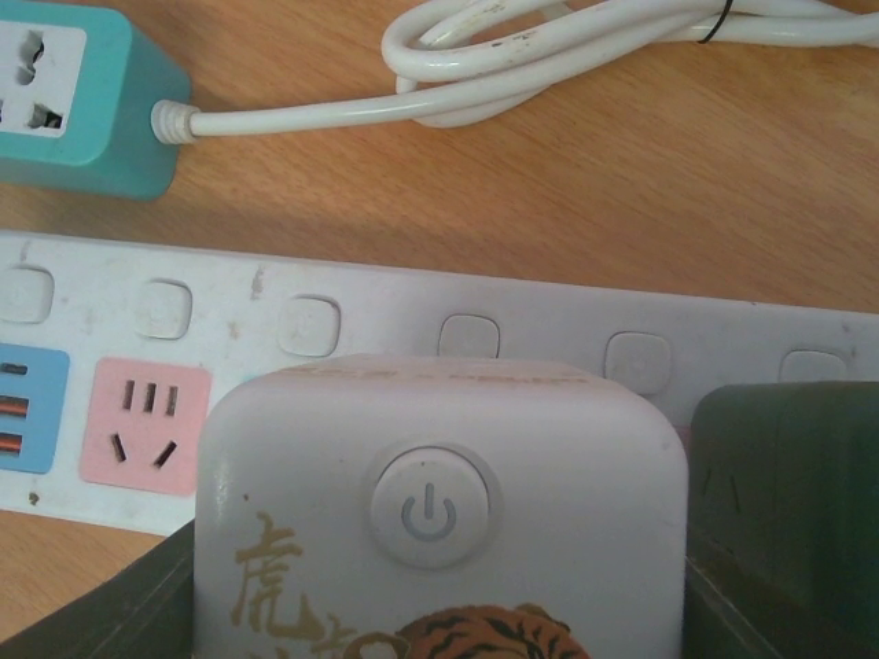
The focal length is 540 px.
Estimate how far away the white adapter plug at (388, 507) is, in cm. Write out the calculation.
True span: about 5.4 cm
Edge pixels: (197, 507), (686, 507)
Span in pixels = 686 - 197 = 489 px
Distance from the camera = focal length * true span / span in pixels = 540 * 5.4 / 489 = 6.0 cm
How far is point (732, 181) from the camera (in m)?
0.164
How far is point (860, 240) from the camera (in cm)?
15.8
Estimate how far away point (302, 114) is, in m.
0.162
